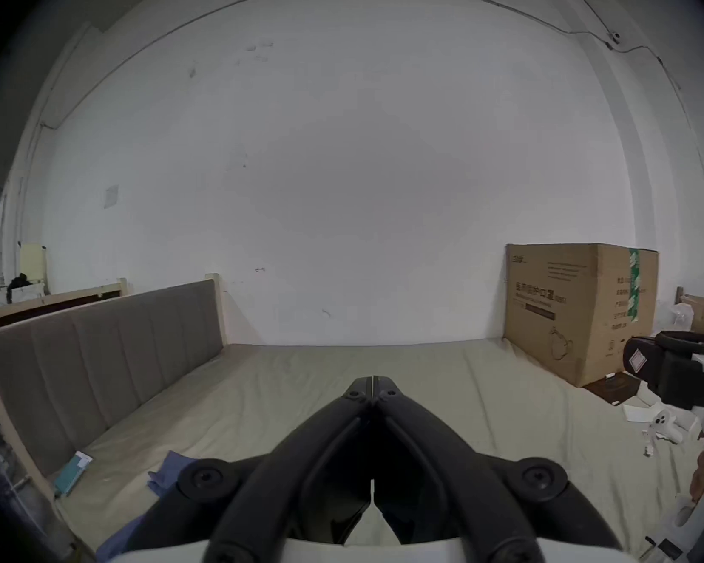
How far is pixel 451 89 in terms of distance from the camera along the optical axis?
0.968 meters

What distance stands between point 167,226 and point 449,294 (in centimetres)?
163.3

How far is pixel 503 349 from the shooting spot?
0.950 m

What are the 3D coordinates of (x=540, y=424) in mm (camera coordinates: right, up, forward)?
(487, -382, 430)

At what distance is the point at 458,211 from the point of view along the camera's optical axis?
1066mm

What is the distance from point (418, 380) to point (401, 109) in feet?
4.101

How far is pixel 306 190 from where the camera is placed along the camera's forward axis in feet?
3.601

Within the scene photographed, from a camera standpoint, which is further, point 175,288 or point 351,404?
point 175,288

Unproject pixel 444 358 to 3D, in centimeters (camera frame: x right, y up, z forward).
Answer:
(38.6, -32.9, 94.2)

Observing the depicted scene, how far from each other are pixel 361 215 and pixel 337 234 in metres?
0.143

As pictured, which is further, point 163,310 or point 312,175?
point 312,175

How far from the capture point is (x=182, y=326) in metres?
0.846

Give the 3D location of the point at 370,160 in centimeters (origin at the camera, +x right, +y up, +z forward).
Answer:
(7.9, 57.8, 106.2)

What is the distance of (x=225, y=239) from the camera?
115.1cm

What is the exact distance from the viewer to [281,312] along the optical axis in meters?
1.178

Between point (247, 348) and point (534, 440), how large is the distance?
48.11 inches

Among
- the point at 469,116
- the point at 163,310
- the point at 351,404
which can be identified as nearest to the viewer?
the point at 351,404

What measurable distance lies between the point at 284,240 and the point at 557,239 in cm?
149.3

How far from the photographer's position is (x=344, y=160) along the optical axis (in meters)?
1.069

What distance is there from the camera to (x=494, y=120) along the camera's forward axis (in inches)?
38.21

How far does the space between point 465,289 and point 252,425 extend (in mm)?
1069

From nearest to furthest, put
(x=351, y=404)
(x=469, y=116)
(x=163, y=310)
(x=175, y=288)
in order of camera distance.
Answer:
(x=351, y=404) → (x=163, y=310) → (x=175, y=288) → (x=469, y=116)
